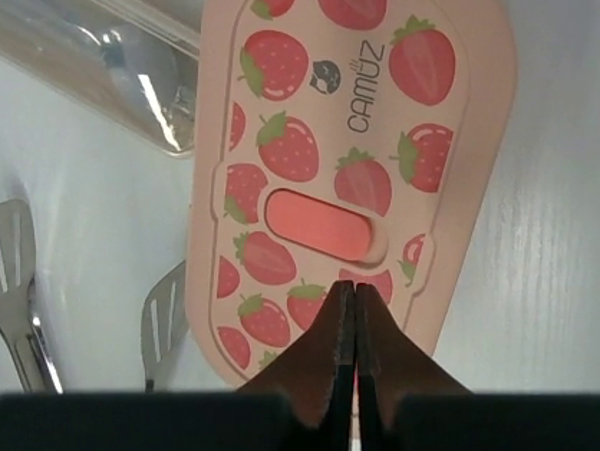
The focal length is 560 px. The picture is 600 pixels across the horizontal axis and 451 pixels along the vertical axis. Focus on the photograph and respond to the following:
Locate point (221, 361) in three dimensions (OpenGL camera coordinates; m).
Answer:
(-0.033, -0.058, -0.244)

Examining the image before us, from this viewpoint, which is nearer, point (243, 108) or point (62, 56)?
point (243, 108)

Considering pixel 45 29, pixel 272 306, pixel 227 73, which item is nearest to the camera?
pixel 227 73

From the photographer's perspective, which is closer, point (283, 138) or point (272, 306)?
point (283, 138)

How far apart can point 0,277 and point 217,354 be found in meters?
0.144

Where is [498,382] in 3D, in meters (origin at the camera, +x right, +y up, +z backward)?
(0.092, -0.073, -0.253)

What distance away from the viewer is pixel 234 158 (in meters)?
0.200

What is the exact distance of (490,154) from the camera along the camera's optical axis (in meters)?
0.159

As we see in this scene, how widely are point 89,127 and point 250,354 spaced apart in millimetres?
136

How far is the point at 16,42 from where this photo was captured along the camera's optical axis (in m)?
0.259

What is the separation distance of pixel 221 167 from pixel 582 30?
0.443 feet

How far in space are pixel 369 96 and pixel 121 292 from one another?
204 mm

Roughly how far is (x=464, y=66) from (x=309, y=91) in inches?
1.95

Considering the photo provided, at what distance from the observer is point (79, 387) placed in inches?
14.39

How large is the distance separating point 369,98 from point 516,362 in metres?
0.147

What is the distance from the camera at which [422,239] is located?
0.179m

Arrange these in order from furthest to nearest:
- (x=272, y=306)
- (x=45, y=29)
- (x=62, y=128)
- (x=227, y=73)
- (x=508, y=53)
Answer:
(x=62, y=128) → (x=45, y=29) → (x=272, y=306) → (x=227, y=73) → (x=508, y=53)

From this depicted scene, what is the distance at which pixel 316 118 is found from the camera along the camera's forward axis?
0.180m

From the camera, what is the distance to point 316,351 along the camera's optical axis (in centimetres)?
9.8

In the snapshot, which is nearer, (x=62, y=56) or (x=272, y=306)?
(x=272, y=306)

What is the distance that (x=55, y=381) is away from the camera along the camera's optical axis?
0.364m

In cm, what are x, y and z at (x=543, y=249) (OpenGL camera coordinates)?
(9.9, -1.0, -22.0)

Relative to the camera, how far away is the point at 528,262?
0.225 meters
